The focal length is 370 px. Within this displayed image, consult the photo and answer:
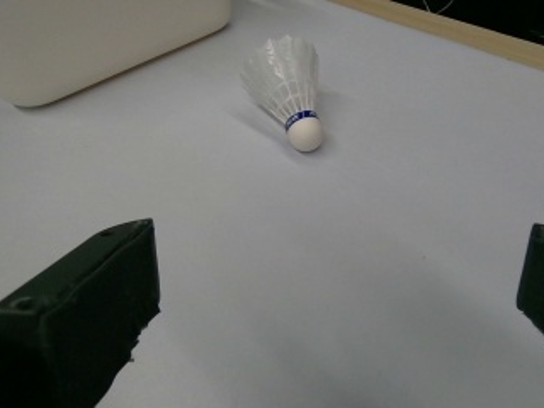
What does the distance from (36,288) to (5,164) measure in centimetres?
28.6

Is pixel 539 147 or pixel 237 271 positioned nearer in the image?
pixel 237 271

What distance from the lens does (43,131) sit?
320 millimetres

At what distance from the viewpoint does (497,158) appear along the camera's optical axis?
9.54 inches

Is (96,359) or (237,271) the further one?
(237,271)

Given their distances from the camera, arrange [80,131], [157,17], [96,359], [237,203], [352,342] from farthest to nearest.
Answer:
[157,17] > [80,131] > [237,203] > [352,342] > [96,359]

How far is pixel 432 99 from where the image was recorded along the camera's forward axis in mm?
293

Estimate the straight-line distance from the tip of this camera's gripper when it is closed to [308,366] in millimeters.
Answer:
90

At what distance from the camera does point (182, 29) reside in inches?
14.66

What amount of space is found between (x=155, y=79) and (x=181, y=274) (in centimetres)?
22.1

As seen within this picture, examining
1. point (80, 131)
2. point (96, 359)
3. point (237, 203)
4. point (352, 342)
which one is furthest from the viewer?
point (80, 131)

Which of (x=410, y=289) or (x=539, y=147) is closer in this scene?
(x=410, y=289)

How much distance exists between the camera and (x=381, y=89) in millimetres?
310

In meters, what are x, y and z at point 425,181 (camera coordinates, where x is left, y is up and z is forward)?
(-0.102, 0.015, 0.236)

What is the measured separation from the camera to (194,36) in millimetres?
386

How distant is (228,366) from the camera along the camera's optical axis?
17.6 cm

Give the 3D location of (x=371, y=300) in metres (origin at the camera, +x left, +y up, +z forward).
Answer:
(-0.052, -0.050, 0.187)

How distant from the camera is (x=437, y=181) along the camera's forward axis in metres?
0.23

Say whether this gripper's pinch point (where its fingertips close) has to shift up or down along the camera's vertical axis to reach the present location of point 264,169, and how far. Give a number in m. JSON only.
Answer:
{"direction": "up", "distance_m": 0.033}

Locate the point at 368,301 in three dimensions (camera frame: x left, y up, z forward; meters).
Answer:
(-0.050, -0.051, 0.187)

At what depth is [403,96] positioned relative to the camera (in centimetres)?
30.1

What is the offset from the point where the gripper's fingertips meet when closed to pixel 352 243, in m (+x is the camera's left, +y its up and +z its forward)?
(-0.030, -0.015, 0.100)

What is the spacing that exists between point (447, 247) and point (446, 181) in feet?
0.17

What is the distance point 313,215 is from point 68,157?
19.7cm

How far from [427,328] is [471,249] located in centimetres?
5.7

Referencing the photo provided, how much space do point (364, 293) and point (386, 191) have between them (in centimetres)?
7.5

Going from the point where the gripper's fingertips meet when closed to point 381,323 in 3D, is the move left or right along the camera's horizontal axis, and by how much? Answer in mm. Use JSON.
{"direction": "right", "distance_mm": 37}
